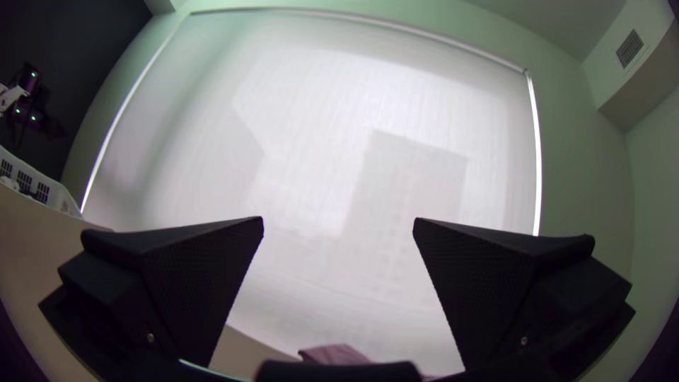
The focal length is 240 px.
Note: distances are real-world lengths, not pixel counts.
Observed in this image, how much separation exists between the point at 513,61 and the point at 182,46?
5.411 feet

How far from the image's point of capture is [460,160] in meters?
0.692

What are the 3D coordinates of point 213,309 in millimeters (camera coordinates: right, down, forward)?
(-42, 49, 62)

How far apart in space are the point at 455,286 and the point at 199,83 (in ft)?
3.572

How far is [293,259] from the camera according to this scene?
61.3 cm

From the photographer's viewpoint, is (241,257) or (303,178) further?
(303,178)

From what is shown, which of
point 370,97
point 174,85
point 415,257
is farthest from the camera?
point 174,85

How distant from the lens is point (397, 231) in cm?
62.8

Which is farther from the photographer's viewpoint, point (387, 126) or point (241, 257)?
point (387, 126)

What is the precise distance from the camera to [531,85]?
2.571ft

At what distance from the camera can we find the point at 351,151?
720 millimetres

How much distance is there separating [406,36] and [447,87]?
0.300 m

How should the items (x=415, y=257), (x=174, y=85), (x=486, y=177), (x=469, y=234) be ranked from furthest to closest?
1. (x=174, y=85)
2. (x=486, y=177)
3. (x=415, y=257)
4. (x=469, y=234)

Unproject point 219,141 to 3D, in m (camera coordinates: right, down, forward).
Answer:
(-0.413, -0.073, 0.761)

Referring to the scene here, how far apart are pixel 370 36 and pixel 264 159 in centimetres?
65.0

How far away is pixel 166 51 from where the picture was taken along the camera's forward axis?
1001mm

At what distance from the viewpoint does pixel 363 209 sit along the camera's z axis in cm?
65.5

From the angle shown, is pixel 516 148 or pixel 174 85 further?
pixel 174 85

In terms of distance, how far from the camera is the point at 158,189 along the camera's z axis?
704 mm

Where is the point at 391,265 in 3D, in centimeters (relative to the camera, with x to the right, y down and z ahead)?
(13.6, 27.4, 59.4)

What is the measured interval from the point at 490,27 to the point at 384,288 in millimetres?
1245

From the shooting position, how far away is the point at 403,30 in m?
0.908

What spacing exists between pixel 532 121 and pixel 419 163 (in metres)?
0.552
